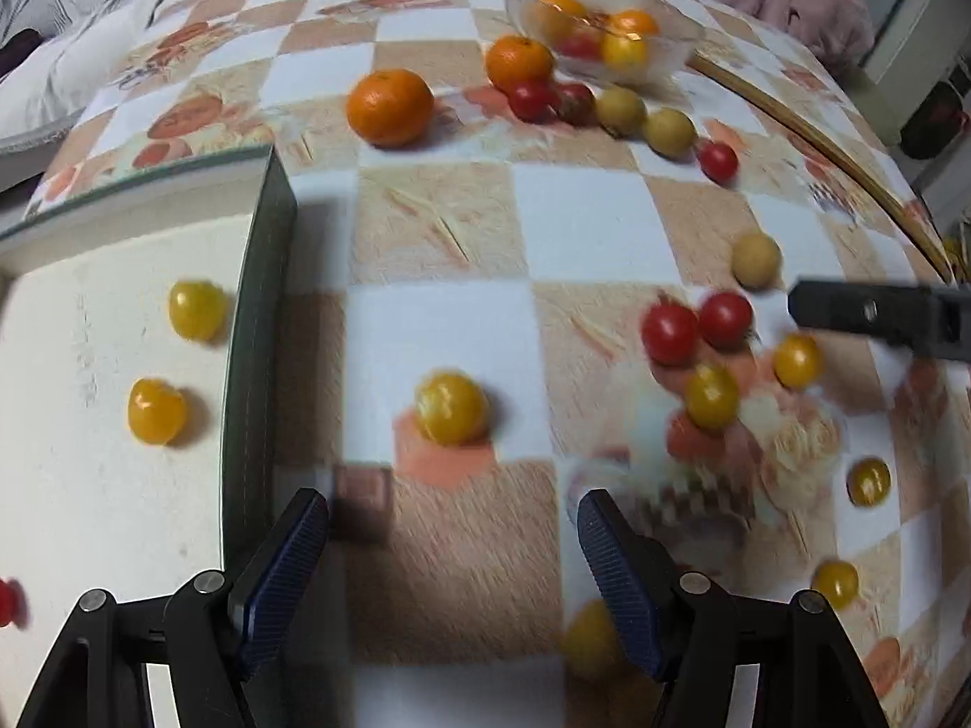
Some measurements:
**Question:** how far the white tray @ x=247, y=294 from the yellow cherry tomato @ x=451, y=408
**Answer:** That's roughly 6.9 centimeters.

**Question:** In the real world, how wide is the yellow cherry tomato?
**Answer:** About 2.3 centimeters across.

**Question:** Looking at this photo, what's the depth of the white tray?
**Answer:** Close to 11.6 centimeters.

